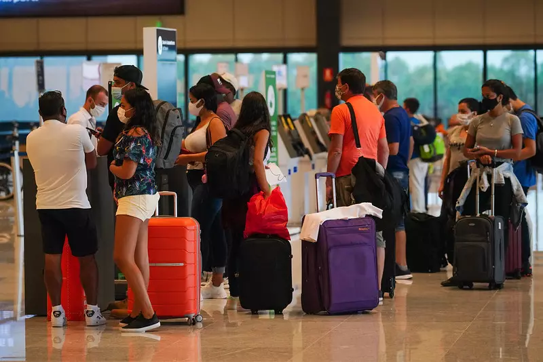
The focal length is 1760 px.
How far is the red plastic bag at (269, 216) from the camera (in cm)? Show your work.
Opposite edges: (278, 186), (279, 237)
Real size ≈ 30.7 cm
Size in pixels = √((279 - 278)² + (237 - 186)²) = 51 px
Distance = focal length × real size / size in pixels = 1760 × 30.7 / 51 = 1059.5 cm
